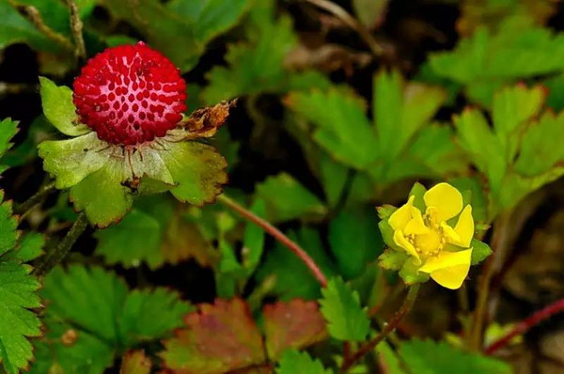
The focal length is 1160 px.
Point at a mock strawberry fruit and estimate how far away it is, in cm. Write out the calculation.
Location: (130, 95)
Endpoints: (74, 93), (185, 96)
Apparent size = √((185 − 74)² + (96 − 93)²) = 111 px
True size ≈ 1.2 cm
Depth = focal length × true size / apparent size = 1160 × 1.2 / 111 = 12.5 cm
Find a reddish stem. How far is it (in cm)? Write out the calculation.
Location: (276, 237)
Endpoints: (221, 194), (326, 278)
Apparent size = √((326 − 221)² + (278 − 194)²) = 134 px
True size ≈ 1.7 cm
Depth = focal length × true size / apparent size = 1160 × 1.7 / 134 = 14.7 cm
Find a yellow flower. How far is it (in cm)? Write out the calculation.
Location: (437, 235)
Endpoints: (425, 193), (455, 288)
Apparent size = √((455 − 425)² + (288 − 193)²) = 100 px
True size ≈ 1.1 cm
Depth = focal length × true size / apparent size = 1160 × 1.1 / 100 = 12.8 cm
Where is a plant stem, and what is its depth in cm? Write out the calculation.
Location: (487, 280)
Endpoints: (471, 349), (505, 212)
Apparent size = √((505 − 471)² + (349 − 212)²) = 141 px
True size ≈ 2.0 cm
Depth = focal length × true size / apparent size = 1160 × 2.0 / 141 = 16.5 cm
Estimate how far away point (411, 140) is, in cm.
16.6
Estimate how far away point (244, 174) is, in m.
0.171
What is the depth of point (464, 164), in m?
0.161
